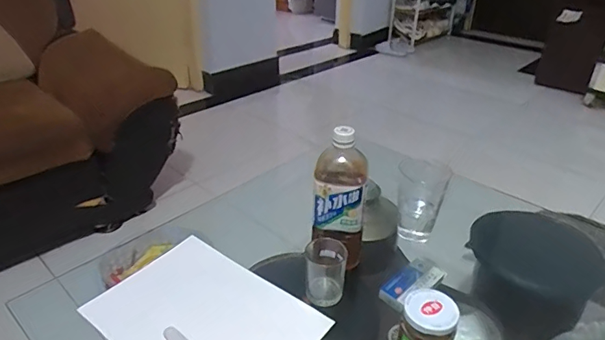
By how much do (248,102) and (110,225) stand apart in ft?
4.170

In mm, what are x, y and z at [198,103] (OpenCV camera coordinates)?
(-538, -346, 2344)

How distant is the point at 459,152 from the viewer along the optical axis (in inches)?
89.06

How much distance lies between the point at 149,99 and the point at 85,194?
13.97 inches

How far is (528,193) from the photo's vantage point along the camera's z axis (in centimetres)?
188.1

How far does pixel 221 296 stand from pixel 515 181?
5.363 ft

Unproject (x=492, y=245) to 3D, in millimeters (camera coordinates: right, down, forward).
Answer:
(417, 166, 991)

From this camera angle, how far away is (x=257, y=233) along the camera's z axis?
1293mm

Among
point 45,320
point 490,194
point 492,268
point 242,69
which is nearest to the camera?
point 492,268

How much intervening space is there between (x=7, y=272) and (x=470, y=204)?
140.6cm

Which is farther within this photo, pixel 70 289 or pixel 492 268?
pixel 70 289

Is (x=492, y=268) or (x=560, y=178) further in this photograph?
(x=560, y=178)

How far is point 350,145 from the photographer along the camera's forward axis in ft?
2.085

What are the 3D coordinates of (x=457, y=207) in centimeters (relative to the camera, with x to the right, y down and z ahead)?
(47.5, 11.6, 137.8)

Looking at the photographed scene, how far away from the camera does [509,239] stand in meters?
0.985

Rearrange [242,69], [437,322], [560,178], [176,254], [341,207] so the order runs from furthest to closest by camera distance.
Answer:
[242,69] → [560,178] → [176,254] → [341,207] → [437,322]

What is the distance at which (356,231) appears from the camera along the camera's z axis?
67.7 centimetres

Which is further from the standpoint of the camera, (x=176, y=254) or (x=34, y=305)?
(x=34, y=305)

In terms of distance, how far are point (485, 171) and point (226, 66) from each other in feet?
4.799

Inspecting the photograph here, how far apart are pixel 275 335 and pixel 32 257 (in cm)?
100.8

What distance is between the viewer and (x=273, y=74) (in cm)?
274.3

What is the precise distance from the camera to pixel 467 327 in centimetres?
80.9

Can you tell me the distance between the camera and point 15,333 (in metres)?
1.209
